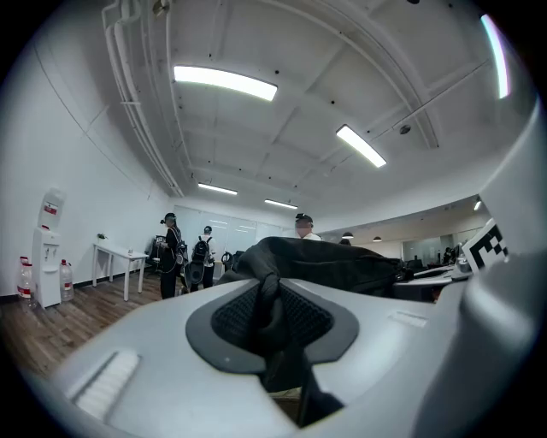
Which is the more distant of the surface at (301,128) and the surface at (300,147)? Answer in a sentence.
Ranking the surface at (301,128) and the surface at (300,147) by depth, the farther comes out as the surface at (300,147).
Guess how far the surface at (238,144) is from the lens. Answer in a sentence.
Judging by eye, the surface at (238,144) is 3.20 meters from the camera.
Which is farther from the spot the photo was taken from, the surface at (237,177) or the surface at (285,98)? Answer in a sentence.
Of the surface at (237,177) and the surface at (285,98), the more distant from the viewpoint is the surface at (237,177).
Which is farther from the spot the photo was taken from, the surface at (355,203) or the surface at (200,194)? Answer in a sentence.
Between the surface at (200,194) and the surface at (355,203), the one that lies farther from the camera is the surface at (200,194).
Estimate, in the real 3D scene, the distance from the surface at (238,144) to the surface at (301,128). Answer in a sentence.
The 3D distance between the surface at (238,144) and the surface at (301,128) comes to 1.70 meters.
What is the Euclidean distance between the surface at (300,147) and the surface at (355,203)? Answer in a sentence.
The direct distance between the surface at (300,147) and the surface at (355,203) works out to 2.51 meters.
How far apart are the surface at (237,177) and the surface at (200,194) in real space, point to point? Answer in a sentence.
The surface at (200,194) lies at a distance from the surface at (237,177) of about 1.74 meters.
